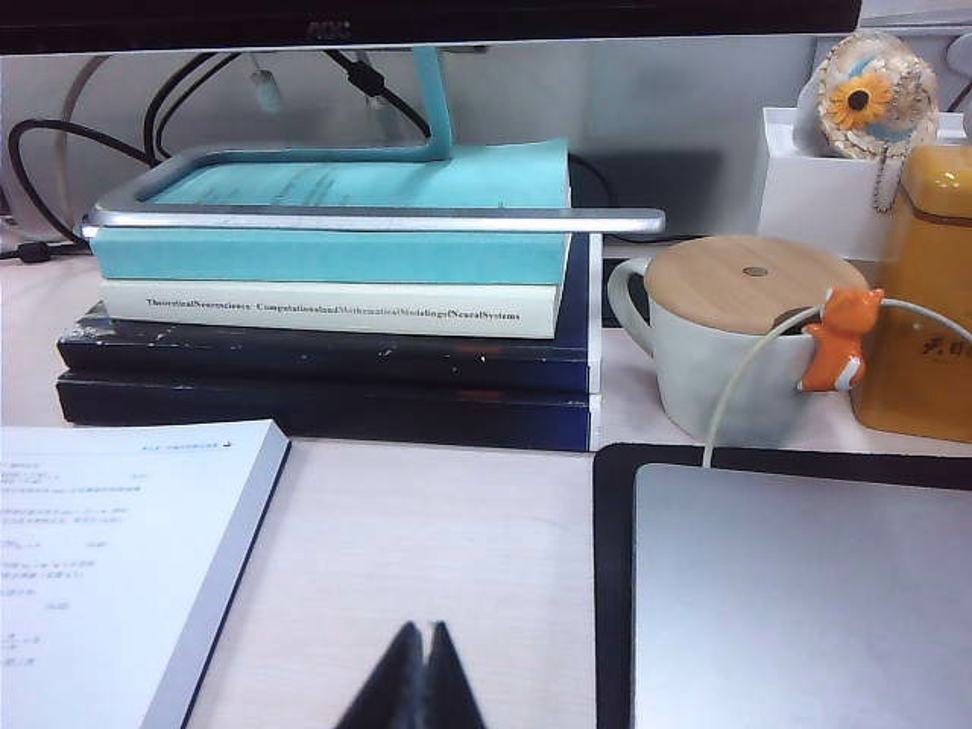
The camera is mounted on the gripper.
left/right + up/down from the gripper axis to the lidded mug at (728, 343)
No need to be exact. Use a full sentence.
To center the lidded mug at (728, 343) on the tool axis, the gripper moves 11 cm to the right and 7 cm down.

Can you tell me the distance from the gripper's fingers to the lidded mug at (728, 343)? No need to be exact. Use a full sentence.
The gap from the gripper tips to the lidded mug at (728, 343) is around 25 cm.

